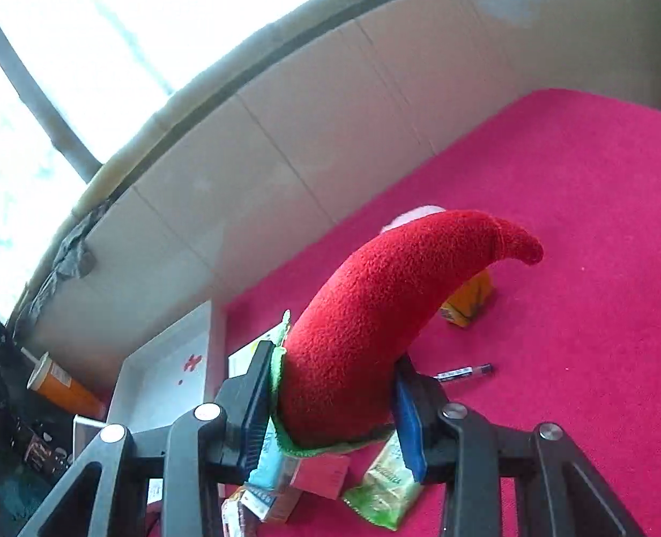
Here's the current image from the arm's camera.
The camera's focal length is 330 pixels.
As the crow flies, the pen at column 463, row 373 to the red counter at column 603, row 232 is 18.0 cm.
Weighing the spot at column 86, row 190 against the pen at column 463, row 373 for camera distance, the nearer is the pen at column 463, row 373.
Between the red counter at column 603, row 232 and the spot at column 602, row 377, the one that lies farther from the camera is the red counter at column 603, row 232.
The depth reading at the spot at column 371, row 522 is 18.1 cm.
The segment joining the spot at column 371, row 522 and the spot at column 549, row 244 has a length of 27.2 cm.
